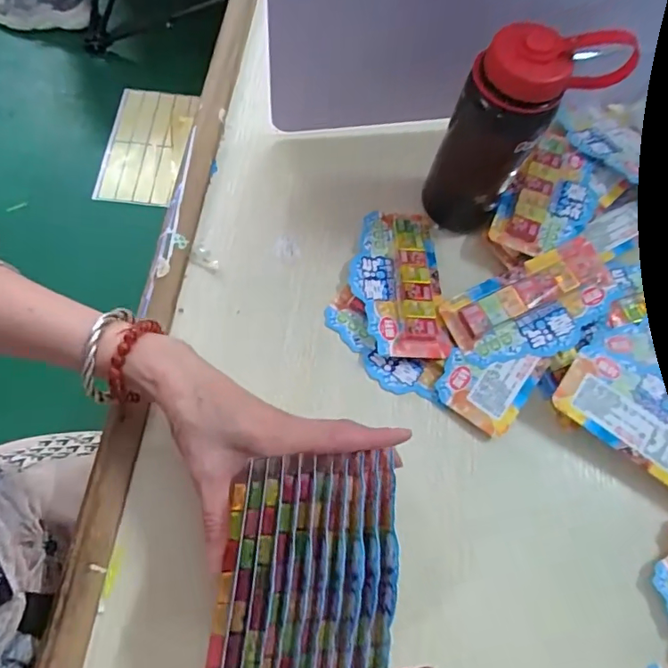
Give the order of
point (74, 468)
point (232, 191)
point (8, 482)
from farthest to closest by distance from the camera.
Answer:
point (232, 191)
point (74, 468)
point (8, 482)

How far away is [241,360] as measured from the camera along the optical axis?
15.95 inches

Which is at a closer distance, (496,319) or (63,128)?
(496,319)

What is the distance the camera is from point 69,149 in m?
1.260

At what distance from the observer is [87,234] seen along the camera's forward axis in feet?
4.015

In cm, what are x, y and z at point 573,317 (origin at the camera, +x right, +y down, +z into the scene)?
(19.7, -1.4, 41.3)

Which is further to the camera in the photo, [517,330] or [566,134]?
[566,134]

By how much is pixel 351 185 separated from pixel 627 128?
0.277 meters

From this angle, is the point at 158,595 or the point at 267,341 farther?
the point at 267,341

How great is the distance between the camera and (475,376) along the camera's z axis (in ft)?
1.316

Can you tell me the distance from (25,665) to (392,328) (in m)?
0.334

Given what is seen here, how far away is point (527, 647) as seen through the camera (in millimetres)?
360

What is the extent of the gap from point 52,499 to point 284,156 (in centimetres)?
35.6

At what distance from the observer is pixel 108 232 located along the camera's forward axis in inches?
47.91

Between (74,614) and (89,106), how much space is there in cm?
132.4

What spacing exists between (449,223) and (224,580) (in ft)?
1.137

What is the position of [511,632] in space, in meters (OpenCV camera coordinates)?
(0.129, 0.217, 0.364)

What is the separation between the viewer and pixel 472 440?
0.398m

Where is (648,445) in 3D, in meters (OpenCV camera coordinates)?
(0.239, 0.085, 0.380)

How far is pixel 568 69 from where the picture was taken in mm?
319

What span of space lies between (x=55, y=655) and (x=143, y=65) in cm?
144.1

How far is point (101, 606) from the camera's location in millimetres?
329

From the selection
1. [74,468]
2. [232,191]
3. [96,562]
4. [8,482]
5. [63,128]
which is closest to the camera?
[96,562]
